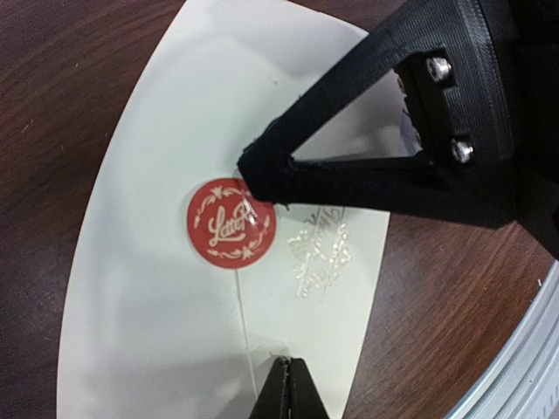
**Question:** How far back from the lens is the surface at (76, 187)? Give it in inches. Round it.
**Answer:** Approx. 3in.

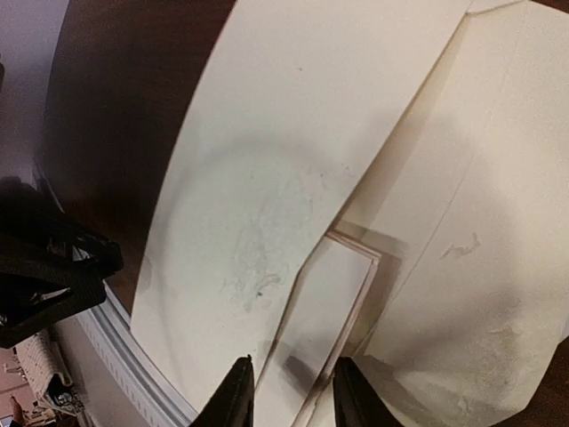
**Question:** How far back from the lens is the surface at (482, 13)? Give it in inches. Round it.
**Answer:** Approx. 3in.

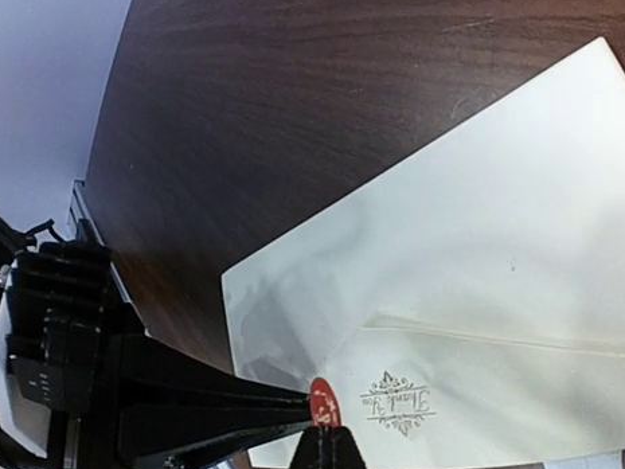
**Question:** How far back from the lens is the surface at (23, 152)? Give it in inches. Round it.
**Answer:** Approx. 22in.

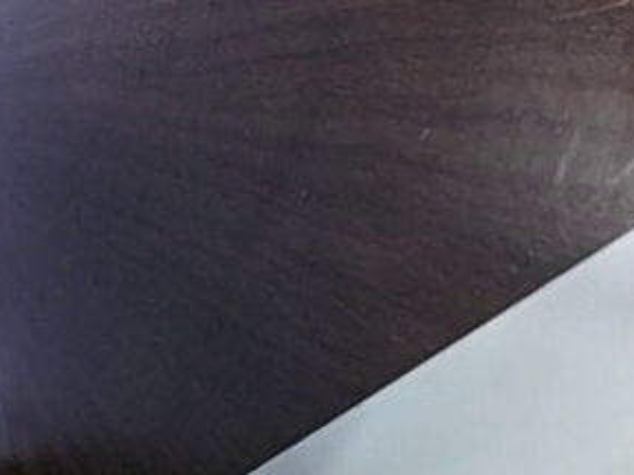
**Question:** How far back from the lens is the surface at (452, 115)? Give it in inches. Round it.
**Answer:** Approx. 4in.

